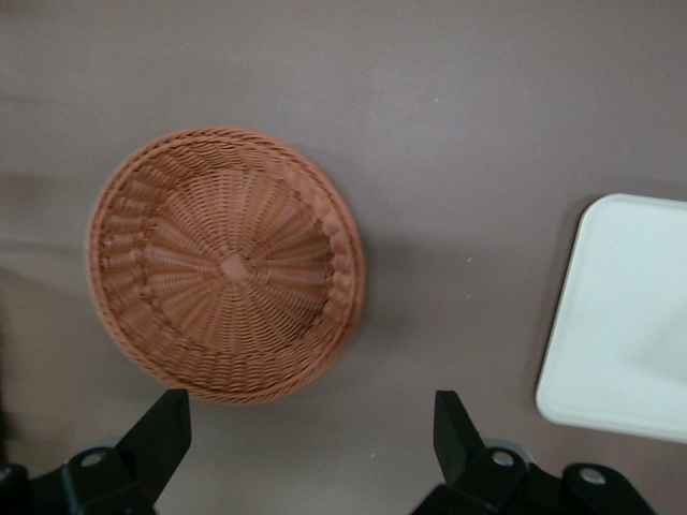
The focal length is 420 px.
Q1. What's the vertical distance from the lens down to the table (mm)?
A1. About 456 millimetres.

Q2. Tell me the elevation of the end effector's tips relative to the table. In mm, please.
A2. About 310 millimetres.

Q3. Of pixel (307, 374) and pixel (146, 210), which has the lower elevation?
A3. Pixel (146, 210).

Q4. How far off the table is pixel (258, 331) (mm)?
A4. About 18 millimetres.

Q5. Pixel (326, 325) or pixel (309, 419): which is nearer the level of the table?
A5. Pixel (309, 419).

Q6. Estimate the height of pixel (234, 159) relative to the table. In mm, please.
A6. About 22 millimetres.

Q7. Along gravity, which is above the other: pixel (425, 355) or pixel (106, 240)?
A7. Pixel (106, 240).

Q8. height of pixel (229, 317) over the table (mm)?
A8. About 18 millimetres.

